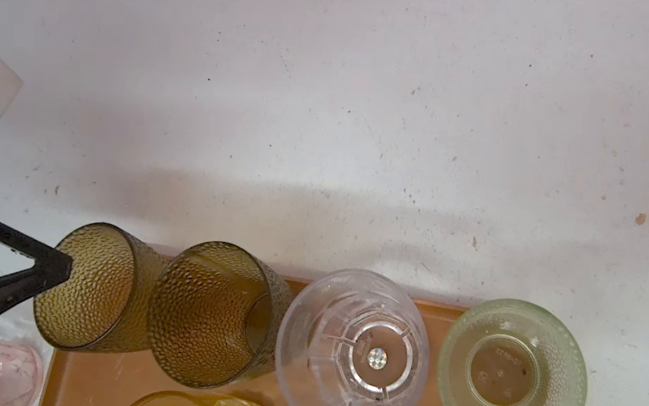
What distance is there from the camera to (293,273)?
36.5 cm

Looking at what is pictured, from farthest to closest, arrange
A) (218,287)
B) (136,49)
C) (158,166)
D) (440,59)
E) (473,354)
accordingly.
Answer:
(136,49) > (158,166) > (440,59) > (218,287) > (473,354)

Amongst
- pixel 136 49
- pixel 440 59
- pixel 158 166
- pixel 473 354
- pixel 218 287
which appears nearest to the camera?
pixel 473 354

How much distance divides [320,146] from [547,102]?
0.577ft

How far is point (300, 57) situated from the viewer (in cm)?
41.8

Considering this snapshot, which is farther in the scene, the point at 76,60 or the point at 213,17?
the point at 76,60

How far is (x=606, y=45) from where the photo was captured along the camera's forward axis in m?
0.338

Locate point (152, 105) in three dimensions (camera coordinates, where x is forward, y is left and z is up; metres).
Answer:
(0.453, 0.153, 0.080)

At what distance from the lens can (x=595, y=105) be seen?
32.9 cm

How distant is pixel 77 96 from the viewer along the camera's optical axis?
485 millimetres

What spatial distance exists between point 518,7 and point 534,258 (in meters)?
0.188

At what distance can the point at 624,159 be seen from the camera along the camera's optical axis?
312 millimetres

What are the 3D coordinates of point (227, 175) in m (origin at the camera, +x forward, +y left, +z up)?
(0.408, 0.079, 0.020)

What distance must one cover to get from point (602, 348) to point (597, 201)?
93 mm

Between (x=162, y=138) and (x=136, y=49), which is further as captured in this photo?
(x=136, y=49)

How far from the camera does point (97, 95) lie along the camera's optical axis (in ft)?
1.564

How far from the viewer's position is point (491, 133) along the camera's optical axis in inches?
13.65

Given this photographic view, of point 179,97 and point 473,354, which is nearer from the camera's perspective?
point 473,354

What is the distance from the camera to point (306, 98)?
40.5 cm

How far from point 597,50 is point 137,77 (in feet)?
1.295

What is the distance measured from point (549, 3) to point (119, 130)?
381 millimetres

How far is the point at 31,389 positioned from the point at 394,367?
0.304m

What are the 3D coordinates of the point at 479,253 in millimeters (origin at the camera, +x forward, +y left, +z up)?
(325, -111, -35)
